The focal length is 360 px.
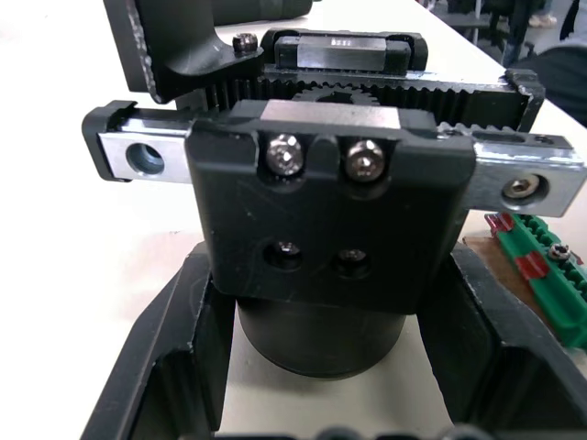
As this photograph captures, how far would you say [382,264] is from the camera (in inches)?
2.33

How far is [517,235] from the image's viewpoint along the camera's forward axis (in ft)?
0.376

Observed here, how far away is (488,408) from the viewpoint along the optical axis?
6.2 centimetres

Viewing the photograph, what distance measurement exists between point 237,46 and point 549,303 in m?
0.105

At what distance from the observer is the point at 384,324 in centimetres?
8.0

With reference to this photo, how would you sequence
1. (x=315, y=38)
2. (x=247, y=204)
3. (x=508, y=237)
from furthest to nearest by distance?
1. (x=508, y=237)
2. (x=315, y=38)
3. (x=247, y=204)

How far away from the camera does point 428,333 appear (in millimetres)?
79

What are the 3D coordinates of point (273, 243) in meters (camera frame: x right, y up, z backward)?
(-0.003, -0.004, -0.061)

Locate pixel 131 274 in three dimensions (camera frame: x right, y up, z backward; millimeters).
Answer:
(-52, -18, -114)

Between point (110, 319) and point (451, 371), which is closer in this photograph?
point (451, 371)

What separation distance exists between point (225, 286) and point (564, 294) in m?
0.092

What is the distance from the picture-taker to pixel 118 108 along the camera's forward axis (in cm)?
7.1

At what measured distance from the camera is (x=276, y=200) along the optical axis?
0.180ft

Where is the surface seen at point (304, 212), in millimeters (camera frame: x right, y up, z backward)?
(2, 1, -55)

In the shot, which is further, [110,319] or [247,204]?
[110,319]

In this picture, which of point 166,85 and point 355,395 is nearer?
point 166,85

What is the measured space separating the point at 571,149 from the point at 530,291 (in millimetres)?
62

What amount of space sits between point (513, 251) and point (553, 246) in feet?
0.038

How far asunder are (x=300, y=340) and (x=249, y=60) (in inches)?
2.39

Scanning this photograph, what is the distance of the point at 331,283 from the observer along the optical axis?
62mm

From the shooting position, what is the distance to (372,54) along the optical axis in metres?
0.074

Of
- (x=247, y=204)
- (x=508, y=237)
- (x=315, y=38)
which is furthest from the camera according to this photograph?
(x=508, y=237)

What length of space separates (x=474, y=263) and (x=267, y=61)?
6.1 centimetres
